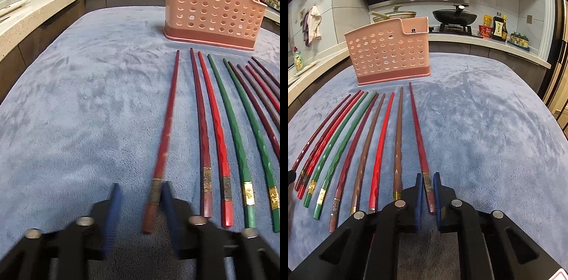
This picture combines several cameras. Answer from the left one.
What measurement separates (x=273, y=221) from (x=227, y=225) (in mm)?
47

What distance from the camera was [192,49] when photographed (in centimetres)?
24.0

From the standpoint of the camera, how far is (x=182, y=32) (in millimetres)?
254

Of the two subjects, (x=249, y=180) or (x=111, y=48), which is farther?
(x=111, y=48)

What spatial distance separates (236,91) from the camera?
0.618 feet

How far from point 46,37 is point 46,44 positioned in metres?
0.02

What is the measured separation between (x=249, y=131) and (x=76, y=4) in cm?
65.4

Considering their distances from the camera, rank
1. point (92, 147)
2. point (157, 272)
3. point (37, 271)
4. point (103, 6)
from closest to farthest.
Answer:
point (37, 271), point (157, 272), point (92, 147), point (103, 6)

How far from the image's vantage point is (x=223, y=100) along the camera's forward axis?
17.7cm

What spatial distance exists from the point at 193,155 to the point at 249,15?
0.28 metres

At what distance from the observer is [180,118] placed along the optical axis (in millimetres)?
162

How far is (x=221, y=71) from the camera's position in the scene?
21.2 cm

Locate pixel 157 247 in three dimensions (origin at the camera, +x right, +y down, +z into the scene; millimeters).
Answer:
(12, 71, 101)

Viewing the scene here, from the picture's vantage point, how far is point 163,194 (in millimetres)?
115

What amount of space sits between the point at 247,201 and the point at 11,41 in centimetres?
38.7

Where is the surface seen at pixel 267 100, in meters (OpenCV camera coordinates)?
(0.167, -0.053, 0.184)

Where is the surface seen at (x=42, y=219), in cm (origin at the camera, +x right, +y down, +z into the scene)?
(-7.3, 6.0, 10.9)

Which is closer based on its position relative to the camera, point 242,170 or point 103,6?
point 242,170

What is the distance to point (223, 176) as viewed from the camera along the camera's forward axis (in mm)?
125

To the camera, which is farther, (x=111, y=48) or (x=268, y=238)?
(x=111, y=48)

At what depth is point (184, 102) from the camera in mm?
174

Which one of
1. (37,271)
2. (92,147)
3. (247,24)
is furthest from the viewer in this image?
(247,24)

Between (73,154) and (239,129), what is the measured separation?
15.7cm
